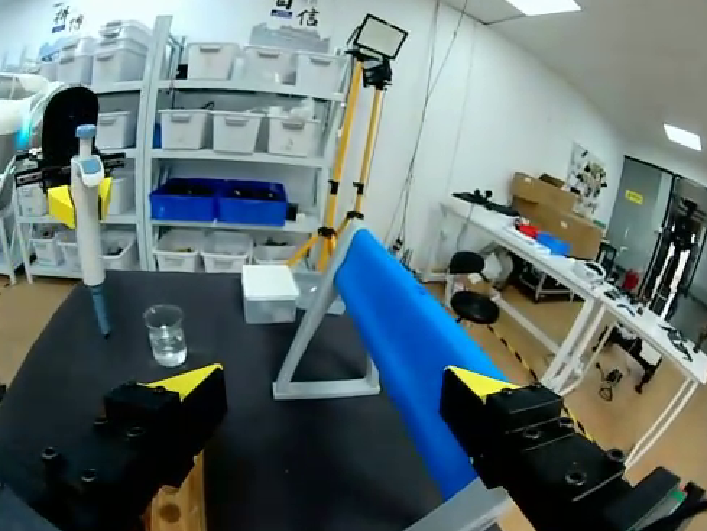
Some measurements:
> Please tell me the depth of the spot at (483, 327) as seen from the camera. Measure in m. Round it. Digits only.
2.23
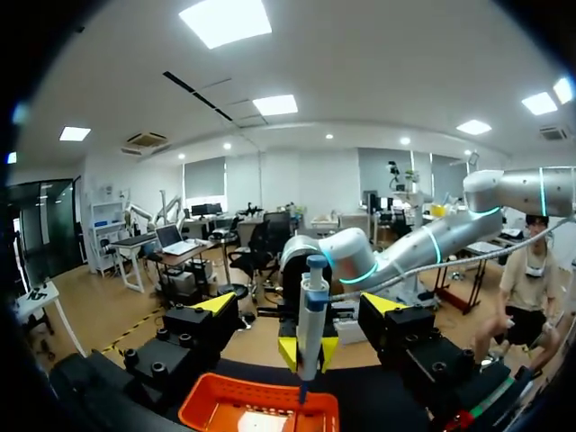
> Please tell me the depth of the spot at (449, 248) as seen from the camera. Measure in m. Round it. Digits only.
0.34
